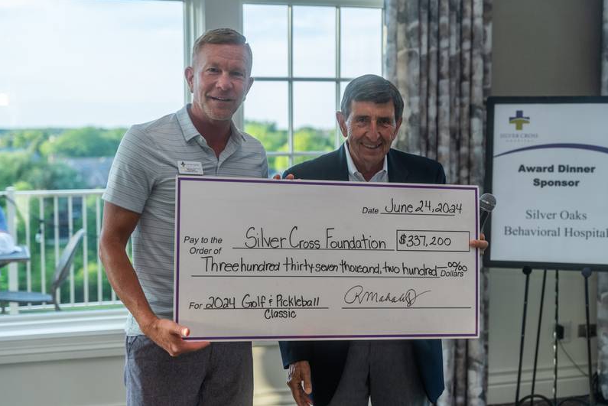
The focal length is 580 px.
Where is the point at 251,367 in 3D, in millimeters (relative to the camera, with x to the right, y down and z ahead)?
(-151, 472, 1672)

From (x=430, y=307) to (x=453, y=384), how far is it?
1.70 m

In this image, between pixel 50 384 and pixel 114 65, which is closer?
pixel 50 384

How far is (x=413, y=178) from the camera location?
1642mm

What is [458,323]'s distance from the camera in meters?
1.55

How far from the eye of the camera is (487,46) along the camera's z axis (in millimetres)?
2947

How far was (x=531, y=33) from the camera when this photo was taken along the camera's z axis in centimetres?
321

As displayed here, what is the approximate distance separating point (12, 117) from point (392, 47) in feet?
7.95

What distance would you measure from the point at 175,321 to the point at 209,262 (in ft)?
0.53

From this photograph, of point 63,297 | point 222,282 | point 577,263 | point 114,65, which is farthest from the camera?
point 63,297

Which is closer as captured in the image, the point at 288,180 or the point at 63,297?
the point at 288,180

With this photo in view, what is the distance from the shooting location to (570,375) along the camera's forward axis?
3416 millimetres

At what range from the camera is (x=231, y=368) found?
5.22ft

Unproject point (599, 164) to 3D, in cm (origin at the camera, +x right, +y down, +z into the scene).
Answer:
(141, -18, 278)

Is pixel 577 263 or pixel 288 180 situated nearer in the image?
pixel 288 180

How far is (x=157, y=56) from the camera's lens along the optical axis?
3.62 m

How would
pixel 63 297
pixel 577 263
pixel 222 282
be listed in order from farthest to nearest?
pixel 63 297, pixel 577 263, pixel 222 282

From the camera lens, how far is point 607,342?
324 centimetres

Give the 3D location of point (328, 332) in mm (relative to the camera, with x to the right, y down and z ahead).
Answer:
(63, 336, 1507)

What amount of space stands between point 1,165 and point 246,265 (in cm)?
471

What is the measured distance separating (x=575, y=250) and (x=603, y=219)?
0.20 m

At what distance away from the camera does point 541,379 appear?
11.1ft

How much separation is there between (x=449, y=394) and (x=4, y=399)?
2173mm
